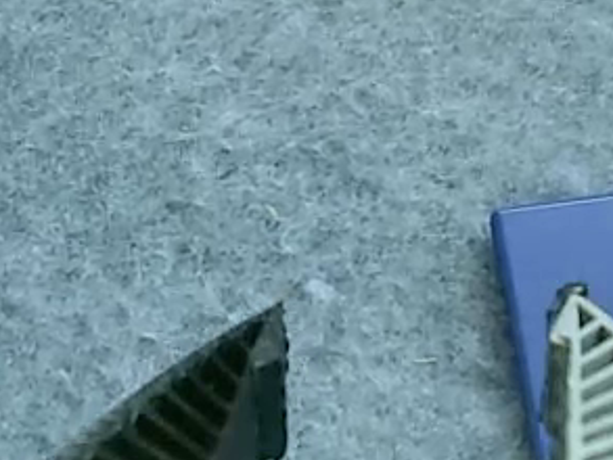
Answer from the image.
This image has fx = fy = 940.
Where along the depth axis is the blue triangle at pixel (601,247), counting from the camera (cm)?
~17.1 cm.
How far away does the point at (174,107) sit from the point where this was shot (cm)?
~20.1 cm.
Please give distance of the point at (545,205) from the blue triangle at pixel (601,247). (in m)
~0.013 m.
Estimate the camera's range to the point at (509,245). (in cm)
~17.3 cm.
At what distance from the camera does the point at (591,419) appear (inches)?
~3.7 in.
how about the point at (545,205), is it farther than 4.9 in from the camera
Yes.
